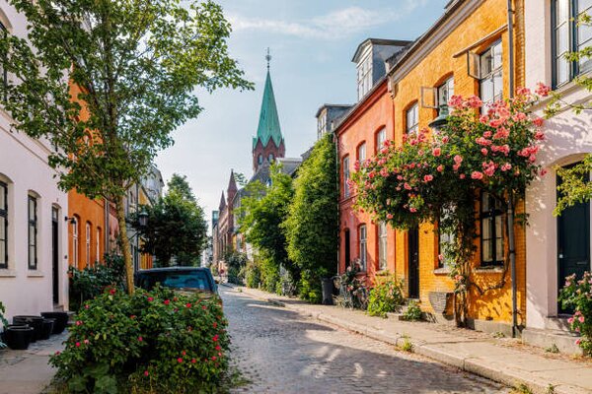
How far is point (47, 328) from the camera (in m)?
11.477
